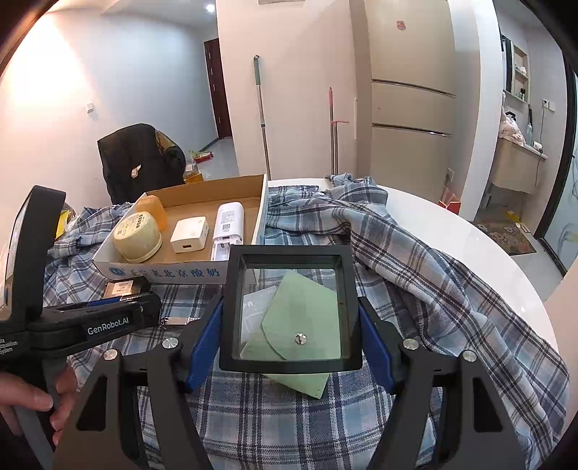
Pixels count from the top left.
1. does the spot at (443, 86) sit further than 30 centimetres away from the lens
Yes.
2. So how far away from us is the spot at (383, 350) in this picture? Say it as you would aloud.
Seven centimetres.
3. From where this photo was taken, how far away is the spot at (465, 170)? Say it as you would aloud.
One hundred eleven centimetres.
